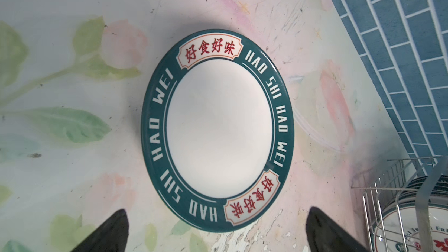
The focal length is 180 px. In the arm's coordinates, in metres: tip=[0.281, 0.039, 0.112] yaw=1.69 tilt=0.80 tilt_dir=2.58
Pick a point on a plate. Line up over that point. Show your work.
Plate: pixel (216, 130)
Where the gripper would land: (166, 184)
Error right in the image ≈ 0.069 m
Error up in the image ≈ 0.044 m
Image right, in the arm's axes = (cos(yaw), sin(yaw)) = (cos(1.69), sin(1.69)) = (-0.119, 0.993)
Image up, in the arm's axes = (-sin(yaw), cos(yaw)) = (-0.993, -0.119)
Move = error right × image right + error up × image up = 0.069 × (-0.119, 0.993) + 0.044 × (-0.993, -0.119) = (-0.052, 0.063) m
Goal = tip + move = (0.281, 0.039) + (-0.052, 0.063) = (0.229, 0.102) m
Length of the move = √((-0.052)² + 0.063²) = 0.082 m
Lined up before the move (within 0.02 m)? 0.082 ≥ 0.02, so no
